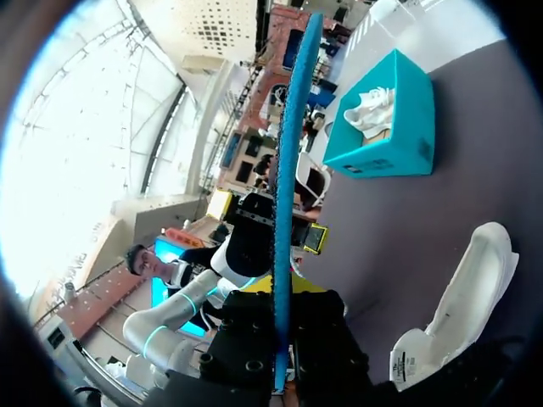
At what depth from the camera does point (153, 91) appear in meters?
4.423

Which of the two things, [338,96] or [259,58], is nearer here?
[338,96]

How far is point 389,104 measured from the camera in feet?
1.202

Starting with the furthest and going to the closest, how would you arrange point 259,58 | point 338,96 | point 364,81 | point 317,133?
point 259,58 → point 317,133 → point 338,96 → point 364,81

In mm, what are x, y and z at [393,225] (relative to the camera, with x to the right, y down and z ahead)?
(263, 40, 373)

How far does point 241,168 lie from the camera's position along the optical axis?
7.042 meters

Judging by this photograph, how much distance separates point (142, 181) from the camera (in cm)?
569.9

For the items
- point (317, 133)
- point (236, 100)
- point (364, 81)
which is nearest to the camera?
point (364, 81)

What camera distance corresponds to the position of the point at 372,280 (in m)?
0.374

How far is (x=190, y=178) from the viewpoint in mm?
7149

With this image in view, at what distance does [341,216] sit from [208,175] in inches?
307.10

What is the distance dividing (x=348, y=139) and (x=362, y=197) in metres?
0.237

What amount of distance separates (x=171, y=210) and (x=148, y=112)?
429.5 centimetres

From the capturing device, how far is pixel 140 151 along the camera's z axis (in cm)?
512.7

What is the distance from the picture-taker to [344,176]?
0.713 metres

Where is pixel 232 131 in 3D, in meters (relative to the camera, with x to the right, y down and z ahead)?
(-2.191, -3.260, 6.795)

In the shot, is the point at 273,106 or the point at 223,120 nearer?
the point at 273,106

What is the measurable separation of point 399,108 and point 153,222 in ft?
24.846

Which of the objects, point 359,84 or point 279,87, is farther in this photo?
point 279,87

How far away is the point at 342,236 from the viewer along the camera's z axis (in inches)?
23.37

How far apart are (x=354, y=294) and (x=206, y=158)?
323.63 inches

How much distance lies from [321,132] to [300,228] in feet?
15.224

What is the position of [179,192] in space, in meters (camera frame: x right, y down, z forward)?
(-4.749, -0.705, 7.096)
